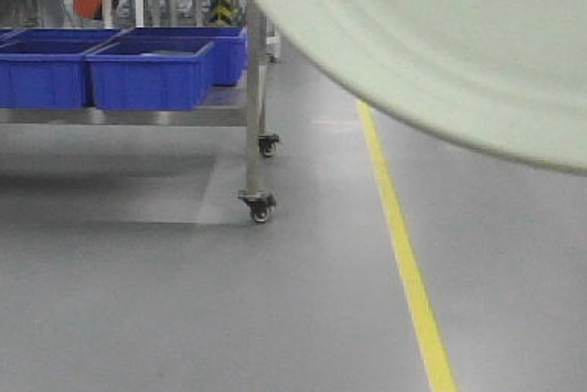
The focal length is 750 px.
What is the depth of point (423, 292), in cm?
206.9
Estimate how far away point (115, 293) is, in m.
2.13
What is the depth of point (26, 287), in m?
2.12
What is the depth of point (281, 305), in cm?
201.9
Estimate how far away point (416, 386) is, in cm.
162.8
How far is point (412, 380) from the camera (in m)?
1.65
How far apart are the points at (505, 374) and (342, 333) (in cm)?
38.1
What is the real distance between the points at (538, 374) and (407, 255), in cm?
65.3
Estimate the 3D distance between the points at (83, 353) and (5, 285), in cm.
50.8
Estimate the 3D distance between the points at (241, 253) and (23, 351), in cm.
77.8
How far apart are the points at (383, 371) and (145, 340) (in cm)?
57.7
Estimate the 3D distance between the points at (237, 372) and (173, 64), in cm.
107.5
